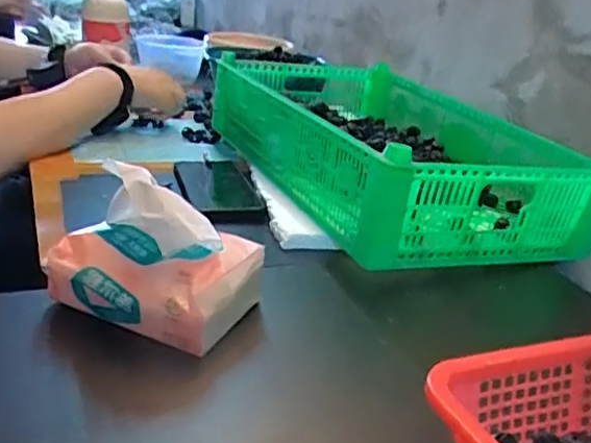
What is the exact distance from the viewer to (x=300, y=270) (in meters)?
0.566

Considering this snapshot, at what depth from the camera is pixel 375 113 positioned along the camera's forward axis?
1.000 meters

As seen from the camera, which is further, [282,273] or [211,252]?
[282,273]

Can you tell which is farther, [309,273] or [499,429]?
[309,273]

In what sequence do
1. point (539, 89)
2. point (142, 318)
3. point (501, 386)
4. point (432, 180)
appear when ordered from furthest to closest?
point (539, 89)
point (432, 180)
point (142, 318)
point (501, 386)

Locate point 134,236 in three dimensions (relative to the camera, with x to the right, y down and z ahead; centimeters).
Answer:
(-11.8, 1.1, 45.7)

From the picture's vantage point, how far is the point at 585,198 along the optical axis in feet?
2.072

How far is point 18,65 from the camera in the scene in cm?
97.5

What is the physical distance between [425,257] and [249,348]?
0.209m

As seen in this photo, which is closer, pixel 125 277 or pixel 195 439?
pixel 195 439

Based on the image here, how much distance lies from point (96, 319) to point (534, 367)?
300mm

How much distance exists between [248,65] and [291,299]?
0.481m

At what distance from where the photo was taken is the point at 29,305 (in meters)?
0.468

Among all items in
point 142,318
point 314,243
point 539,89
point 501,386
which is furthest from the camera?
point 539,89

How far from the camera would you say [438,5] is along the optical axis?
3.205 ft

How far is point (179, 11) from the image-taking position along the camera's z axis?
6.849 feet

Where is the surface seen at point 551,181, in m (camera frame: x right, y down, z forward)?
(0.246, -0.038, 0.598)

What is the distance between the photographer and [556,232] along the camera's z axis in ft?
2.104

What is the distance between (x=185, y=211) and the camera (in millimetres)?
420

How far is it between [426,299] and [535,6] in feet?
1.449

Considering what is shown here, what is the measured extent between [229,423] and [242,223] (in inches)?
11.68

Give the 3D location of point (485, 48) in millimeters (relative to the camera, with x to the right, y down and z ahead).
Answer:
(269, -245, 887)

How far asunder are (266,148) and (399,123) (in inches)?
11.62
